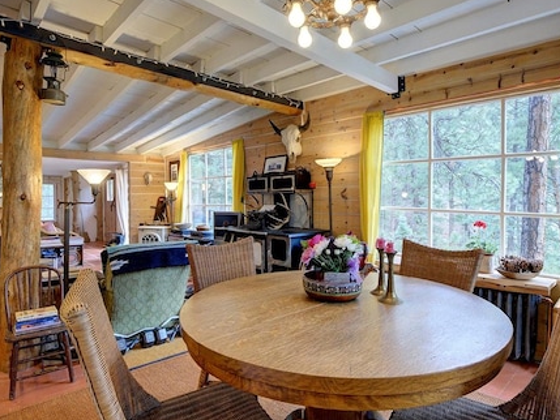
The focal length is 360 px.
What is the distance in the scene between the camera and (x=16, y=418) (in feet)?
6.94

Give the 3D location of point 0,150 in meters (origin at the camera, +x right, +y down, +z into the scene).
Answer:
(-5.14, -1.09, 6.72)

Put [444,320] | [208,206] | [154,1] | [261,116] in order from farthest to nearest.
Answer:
[208,206] > [261,116] > [154,1] > [444,320]

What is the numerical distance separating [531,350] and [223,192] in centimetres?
497

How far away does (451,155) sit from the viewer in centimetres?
344

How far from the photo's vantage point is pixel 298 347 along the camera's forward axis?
1113mm

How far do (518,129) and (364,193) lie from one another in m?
1.50

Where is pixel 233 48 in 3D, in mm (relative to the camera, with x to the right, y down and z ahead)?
(-437, -1512, 3395)

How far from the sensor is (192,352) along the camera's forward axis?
47.4 inches

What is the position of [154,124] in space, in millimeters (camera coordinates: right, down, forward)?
(-2060, -1408, 5976)

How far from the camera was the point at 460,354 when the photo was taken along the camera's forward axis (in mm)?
1065

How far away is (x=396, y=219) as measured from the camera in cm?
386

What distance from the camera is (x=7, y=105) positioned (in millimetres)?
2650

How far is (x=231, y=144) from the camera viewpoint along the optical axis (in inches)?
237

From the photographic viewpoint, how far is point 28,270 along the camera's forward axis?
2696 millimetres

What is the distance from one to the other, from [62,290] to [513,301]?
3667mm

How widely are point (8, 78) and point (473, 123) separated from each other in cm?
382

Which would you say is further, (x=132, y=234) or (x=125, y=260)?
(x=132, y=234)

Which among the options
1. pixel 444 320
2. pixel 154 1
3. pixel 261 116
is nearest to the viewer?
pixel 444 320

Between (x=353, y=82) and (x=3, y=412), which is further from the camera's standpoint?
(x=353, y=82)

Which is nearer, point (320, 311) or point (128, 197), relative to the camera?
point (320, 311)

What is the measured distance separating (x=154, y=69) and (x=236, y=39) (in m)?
0.80

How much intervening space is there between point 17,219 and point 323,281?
2.37m
